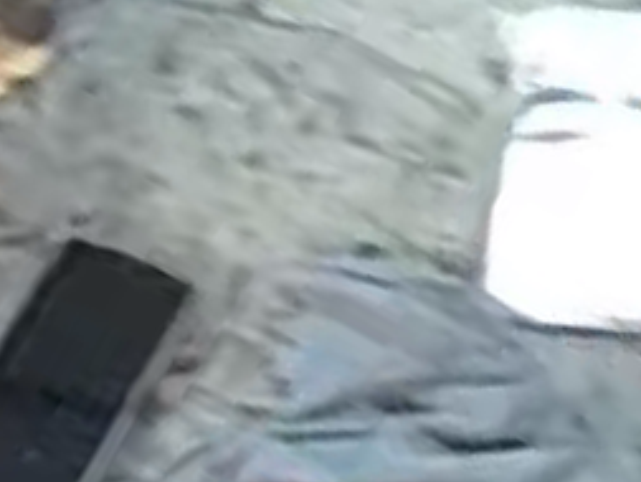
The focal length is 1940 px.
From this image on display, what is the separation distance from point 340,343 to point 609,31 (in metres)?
0.22

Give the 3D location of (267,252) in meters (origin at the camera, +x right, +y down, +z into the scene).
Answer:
(-0.026, 0.006, 0.961)

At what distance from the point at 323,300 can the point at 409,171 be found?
0.313 ft

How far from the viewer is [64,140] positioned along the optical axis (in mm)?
996

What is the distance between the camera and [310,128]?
3.324ft

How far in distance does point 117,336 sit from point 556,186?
0.23 metres

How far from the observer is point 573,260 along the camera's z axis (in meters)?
0.94

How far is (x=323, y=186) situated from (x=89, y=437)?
0.617 feet

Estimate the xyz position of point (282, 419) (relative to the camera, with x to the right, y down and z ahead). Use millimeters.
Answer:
(-18, 83, 899)

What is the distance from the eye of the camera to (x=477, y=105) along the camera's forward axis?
39.96 inches

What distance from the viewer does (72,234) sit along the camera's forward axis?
95.8cm

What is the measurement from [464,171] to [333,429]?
0.17 metres

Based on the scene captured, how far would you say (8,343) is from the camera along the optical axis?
91.6 cm

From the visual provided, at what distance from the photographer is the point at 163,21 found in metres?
1.04

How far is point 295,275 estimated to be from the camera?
0.95 meters

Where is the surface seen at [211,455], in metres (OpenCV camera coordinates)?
(-0.050, 0.098, 0.889)

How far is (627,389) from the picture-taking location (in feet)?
3.02

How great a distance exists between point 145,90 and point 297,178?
0.10 metres
